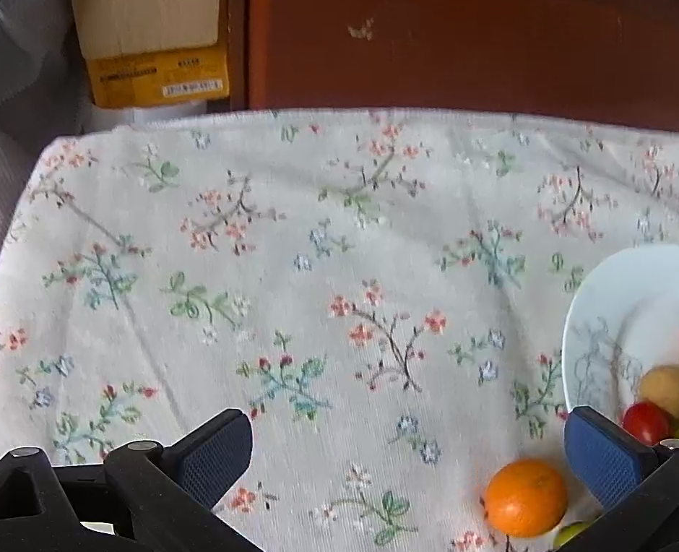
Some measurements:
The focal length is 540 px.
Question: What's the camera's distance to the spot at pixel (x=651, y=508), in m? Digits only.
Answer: 0.068

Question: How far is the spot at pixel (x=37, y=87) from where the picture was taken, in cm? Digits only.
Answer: 39.2

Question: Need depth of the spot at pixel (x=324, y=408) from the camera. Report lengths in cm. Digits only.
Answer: 22.6

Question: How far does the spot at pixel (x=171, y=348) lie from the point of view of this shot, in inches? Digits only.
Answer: 9.3

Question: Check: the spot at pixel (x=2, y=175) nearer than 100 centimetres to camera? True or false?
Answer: True

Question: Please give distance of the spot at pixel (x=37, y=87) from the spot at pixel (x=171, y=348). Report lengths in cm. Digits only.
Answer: 31.1

